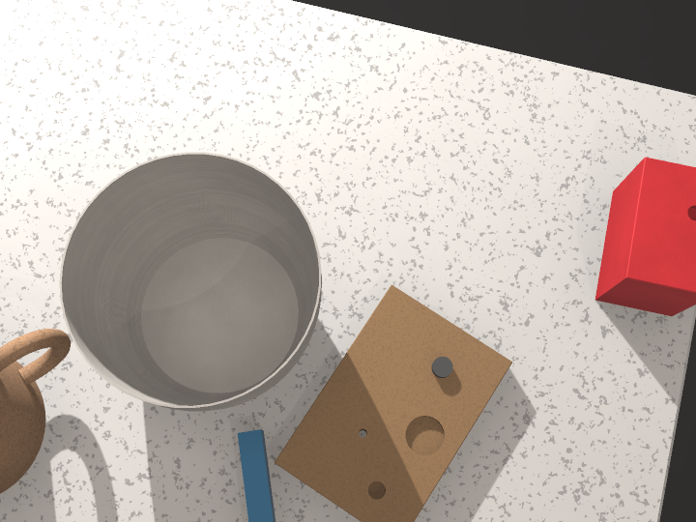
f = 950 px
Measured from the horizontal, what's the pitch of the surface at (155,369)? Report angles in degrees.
71°.
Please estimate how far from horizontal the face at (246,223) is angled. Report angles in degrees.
76°.
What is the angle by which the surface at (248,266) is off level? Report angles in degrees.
0°.
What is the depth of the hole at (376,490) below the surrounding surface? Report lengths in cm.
1 cm.
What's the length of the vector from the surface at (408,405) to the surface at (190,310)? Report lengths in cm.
14 cm.
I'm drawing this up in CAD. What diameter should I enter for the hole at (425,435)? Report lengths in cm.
2 cm.
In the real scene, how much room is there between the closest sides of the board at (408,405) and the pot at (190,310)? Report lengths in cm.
2 cm.
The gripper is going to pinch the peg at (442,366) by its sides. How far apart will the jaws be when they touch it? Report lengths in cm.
1 cm.
